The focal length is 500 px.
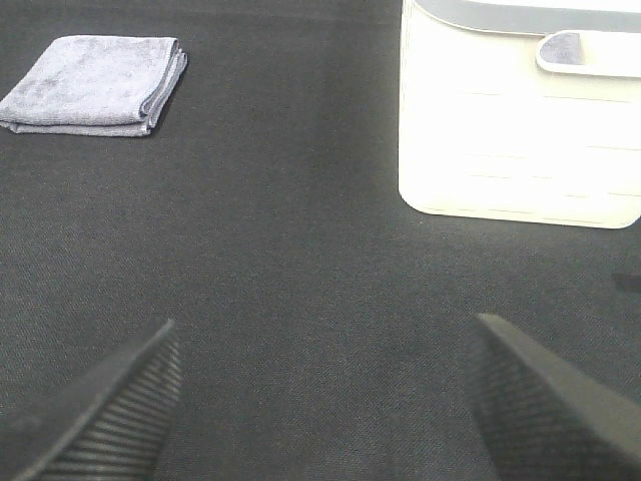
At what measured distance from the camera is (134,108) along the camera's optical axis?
515 mm

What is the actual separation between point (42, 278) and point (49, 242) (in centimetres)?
3.7

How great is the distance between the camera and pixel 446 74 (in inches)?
13.46

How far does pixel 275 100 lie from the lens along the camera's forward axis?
0.568m

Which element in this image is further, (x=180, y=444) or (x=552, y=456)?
(x=180, y=444)

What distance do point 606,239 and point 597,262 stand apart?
0.094 feet

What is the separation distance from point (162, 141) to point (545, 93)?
363mm

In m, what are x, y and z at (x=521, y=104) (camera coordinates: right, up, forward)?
(0.138, 0.082, 0.347)

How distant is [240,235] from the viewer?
1.457ft

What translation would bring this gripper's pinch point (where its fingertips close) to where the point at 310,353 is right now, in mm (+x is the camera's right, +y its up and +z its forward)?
(-8, -66, 255)

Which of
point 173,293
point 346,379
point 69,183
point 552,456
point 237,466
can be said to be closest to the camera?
point 552,456

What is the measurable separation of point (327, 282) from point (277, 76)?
293 millimetres

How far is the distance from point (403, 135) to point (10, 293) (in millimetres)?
361

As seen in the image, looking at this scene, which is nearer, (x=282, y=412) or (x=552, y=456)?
(x=552, y=456)

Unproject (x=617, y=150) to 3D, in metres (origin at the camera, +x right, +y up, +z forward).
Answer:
(0.216, 0.053, 0.369)

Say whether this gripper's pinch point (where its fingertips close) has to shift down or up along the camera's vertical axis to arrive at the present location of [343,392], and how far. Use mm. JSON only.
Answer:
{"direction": "down", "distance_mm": 89}

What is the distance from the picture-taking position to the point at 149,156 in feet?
1.663

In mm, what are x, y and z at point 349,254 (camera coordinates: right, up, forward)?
(24, -27, 433)

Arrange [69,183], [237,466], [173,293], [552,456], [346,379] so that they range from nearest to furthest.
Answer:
1. [552,456]
2. [237,466]
3. [346,379]
4. [173,293]
5. [69,183]

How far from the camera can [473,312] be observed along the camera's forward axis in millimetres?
399

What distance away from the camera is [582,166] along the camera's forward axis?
38.6cm

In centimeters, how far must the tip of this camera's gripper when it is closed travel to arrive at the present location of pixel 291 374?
25.7

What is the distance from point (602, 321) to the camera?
39.5cm

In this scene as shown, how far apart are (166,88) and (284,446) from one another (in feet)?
1.324

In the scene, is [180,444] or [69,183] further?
[69,183]

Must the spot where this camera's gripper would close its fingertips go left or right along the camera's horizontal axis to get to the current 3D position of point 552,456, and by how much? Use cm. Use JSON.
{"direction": "right", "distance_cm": 3.8}

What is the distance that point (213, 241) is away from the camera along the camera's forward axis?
0.441m
